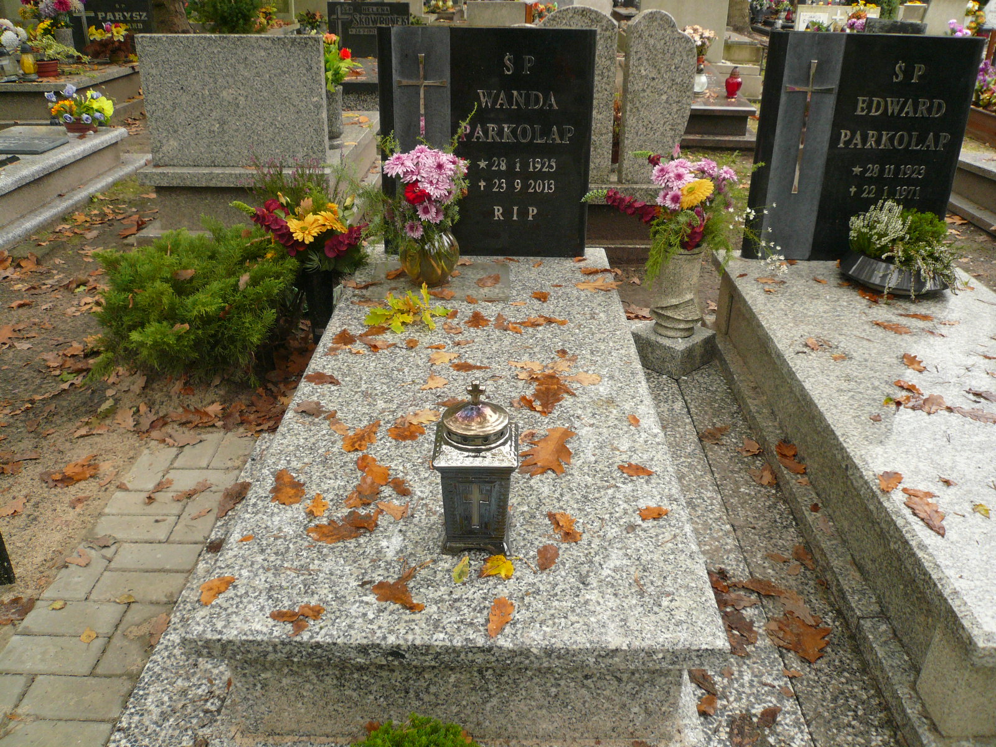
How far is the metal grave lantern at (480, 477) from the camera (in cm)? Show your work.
Edge pixels: (474, 382), (474, 548)
Actual size ≈ 30.0 cm
Size in the image = 548 - 382 = 166 px
Focal length ≈ 810 px
Depth = focal length × actual size / size in the image = 810 × 30.0 / 166 = 146.4 cm
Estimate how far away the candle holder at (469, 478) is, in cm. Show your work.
Edge pixels: (475, 382), (475, 548)
Actual size ≈ 30.1 cm
Size in the image = 548 - 382 = 166 px
Depth = focal length × actual size / size in the image = 810 × 30.1 / 166 = 146.9 cm
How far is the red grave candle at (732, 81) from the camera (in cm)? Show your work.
Edge pixels: (733, 67), (733, 99)
Actual size ≈ 24.1 cm
Size in the image = 99 - 67 = 32 px
Depth = focal length × actual size / size in the image = 810 × 24.1 / 32 = 610.0 cm
